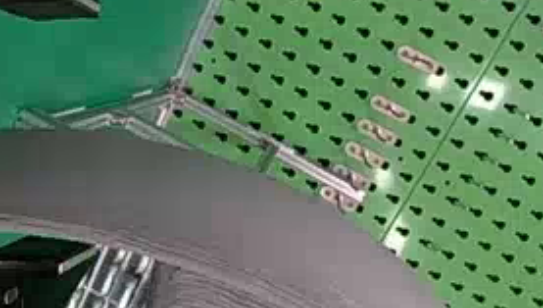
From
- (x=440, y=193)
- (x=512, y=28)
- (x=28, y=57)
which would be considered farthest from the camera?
(x=440, y=193)

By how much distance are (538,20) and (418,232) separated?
439 millimetres

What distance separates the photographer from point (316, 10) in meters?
0.769

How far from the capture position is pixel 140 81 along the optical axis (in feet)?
2.213

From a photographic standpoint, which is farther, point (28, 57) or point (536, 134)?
point (536, 134)

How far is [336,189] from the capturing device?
0.822 metres

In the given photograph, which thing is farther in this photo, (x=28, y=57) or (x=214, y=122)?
(x=214, y=122)

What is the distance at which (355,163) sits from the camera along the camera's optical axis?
31.86 inches

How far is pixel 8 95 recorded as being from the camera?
0.406 meters

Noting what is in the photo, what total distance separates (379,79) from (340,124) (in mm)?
110

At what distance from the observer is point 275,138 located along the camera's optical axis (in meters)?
0.824

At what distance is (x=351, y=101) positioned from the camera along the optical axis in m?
0.781

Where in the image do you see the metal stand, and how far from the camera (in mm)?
(224, 120), 808 mm

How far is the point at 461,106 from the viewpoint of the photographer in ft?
2.477

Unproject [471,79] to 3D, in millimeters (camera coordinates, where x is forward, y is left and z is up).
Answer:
(740, -359, 134)

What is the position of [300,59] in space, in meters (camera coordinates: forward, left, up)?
(0.775, -0.055, 0.175)

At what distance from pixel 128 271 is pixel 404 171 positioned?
53.2cm

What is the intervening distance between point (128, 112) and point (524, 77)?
0.665 m
